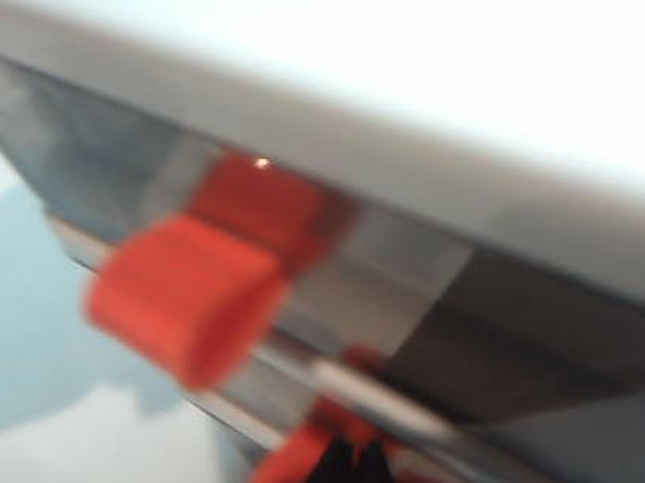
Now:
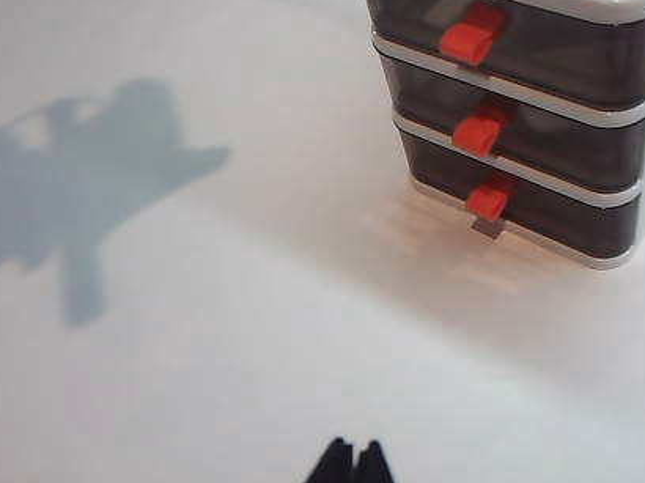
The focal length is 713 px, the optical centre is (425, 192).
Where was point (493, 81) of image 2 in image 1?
[322, 378]
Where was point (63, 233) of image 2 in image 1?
out of view
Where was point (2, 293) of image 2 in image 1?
out of view
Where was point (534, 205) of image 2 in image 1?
out of view
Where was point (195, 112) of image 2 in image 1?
out of view
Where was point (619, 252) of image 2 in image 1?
out of view
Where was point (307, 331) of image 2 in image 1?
out of view
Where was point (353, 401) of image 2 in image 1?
out of view
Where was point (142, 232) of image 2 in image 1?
out of view
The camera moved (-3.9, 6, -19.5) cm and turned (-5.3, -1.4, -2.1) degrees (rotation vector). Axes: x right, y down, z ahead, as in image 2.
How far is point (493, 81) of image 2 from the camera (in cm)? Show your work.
Same point in image 1: (322, 378)
Lens distortion: small
Corrected for the turn = (322, 378) rotated by (5.3, 1.4, 2.1) degrees = (336, 305)
Shift in y = 305 - 81 = 224 px
Pixels from centre = 305 - 192 = 113 px
Depth = (focal length · move down - pixels from centre · move ahead) / shift = (713 · 6 - 113 · (-19.5)) / 224 = (4278 - (-2203.5)) / 224 = 6481.5 / 224 = 28.9 cm
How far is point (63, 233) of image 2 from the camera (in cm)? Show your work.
Same point in image 1: out of view, so can't triangulate
Depth ≈ 41.6 cm
